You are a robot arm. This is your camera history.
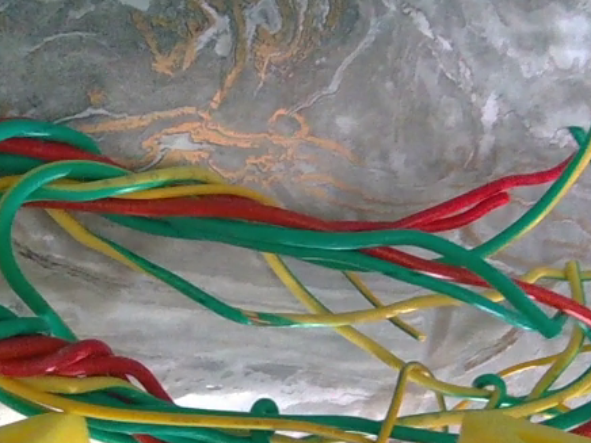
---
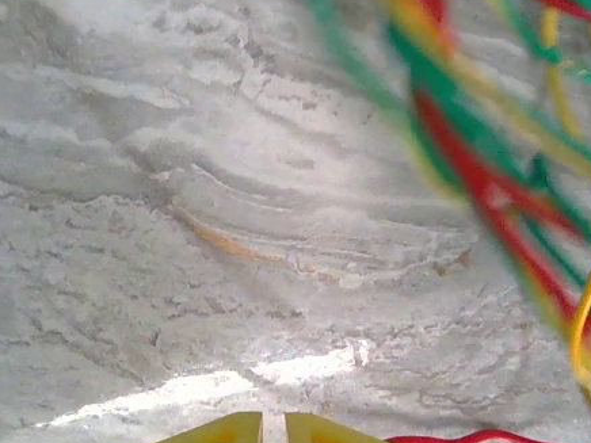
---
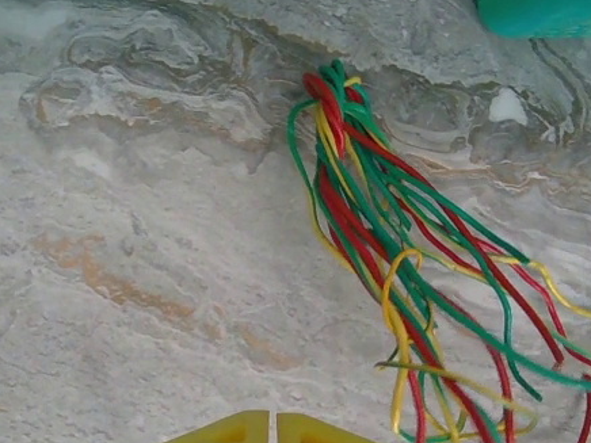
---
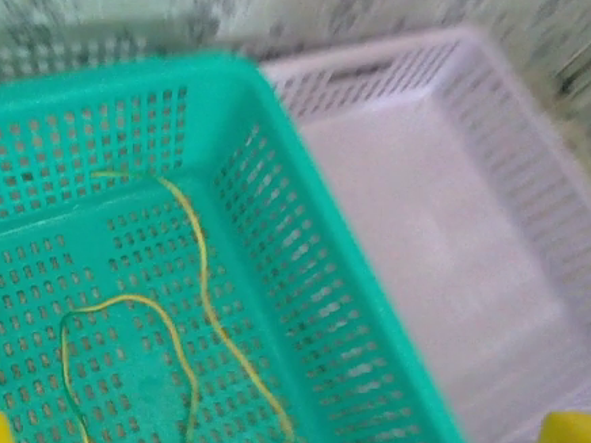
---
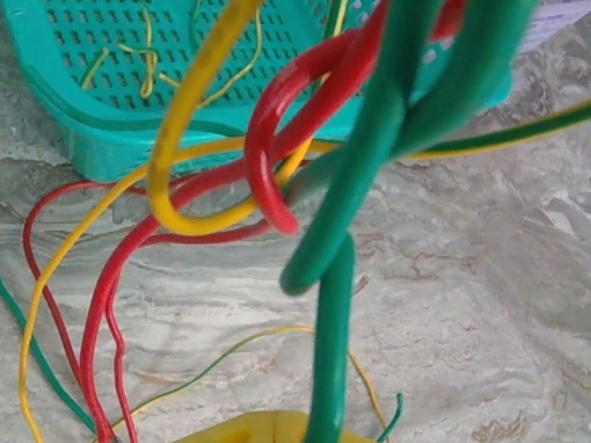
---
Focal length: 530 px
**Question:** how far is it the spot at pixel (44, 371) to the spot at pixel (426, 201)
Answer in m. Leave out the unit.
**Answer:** 0.279

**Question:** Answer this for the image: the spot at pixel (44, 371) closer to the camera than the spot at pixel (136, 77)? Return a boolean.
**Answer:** true

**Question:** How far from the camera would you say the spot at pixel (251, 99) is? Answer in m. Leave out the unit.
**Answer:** 0.346

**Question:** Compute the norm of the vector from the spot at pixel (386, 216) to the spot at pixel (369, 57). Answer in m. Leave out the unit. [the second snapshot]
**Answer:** 0.036

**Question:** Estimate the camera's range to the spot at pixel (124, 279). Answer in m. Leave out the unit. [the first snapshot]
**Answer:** 0.108

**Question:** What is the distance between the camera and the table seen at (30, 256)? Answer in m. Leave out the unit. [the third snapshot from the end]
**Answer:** 0.211

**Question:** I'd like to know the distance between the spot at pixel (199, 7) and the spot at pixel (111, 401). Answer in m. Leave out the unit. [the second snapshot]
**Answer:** 0.082

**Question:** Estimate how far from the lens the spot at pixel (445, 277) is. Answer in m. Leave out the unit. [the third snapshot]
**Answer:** 0.260

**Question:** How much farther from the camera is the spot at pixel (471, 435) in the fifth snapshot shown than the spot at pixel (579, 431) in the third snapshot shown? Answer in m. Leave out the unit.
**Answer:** 0.047

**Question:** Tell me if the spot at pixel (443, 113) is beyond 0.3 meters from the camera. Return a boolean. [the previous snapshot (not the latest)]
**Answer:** true

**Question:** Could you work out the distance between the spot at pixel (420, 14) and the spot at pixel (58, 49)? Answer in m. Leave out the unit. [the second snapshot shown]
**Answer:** 0.077

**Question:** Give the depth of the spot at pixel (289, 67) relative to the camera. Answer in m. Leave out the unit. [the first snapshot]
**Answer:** 0.117

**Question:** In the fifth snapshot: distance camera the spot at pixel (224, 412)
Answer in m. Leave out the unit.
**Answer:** 0.256

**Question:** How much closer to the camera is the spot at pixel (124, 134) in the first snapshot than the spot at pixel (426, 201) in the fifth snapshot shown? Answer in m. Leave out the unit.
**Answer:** 0.291

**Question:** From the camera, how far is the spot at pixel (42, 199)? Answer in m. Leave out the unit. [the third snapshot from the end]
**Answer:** 0.213

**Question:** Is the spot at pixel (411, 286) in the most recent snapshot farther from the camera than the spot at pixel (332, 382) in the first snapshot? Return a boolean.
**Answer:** true

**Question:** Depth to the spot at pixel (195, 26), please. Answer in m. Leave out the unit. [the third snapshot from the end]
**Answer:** 0.233

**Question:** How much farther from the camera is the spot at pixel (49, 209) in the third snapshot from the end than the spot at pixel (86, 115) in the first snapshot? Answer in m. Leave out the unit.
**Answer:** 0.114

